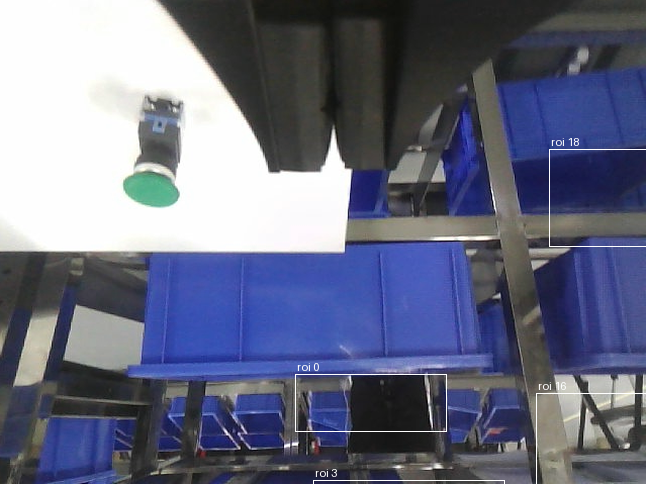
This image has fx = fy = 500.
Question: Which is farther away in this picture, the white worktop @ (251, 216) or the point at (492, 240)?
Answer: the point at (492, 240)

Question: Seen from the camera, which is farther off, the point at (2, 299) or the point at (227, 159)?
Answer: the point at (2, 299)

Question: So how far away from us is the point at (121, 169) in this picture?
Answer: ~0.443 m

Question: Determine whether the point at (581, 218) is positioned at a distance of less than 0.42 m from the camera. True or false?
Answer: false

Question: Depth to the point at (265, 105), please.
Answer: ~0.091 m

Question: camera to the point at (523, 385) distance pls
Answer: ~0.615 m

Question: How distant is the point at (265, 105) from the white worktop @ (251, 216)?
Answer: ~0.438 m

